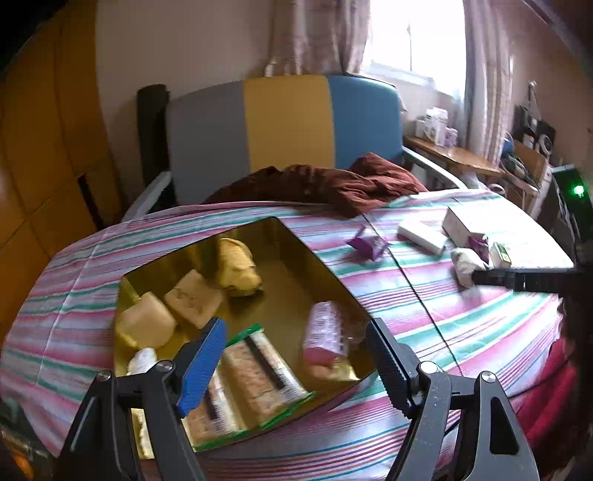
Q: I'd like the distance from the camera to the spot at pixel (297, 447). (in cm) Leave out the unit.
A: 16.0
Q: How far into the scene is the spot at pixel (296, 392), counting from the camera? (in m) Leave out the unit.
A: 0.180
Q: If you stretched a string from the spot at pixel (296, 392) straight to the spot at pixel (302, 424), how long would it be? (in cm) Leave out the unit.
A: 4.2
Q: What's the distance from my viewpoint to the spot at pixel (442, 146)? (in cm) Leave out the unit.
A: 104.0
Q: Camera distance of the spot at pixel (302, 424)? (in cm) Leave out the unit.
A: 17.9
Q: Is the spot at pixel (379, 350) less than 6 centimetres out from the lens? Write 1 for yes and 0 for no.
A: 0
